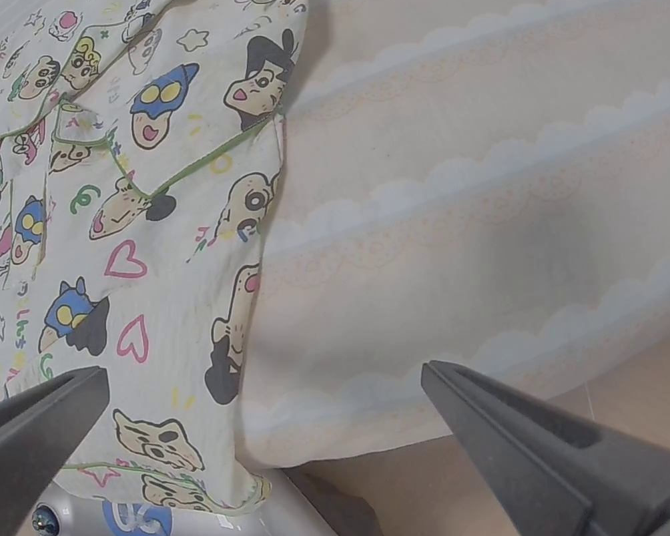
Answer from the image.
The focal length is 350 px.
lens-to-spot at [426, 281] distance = 6in.
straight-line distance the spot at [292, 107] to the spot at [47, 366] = 8in.
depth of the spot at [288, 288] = 6in.
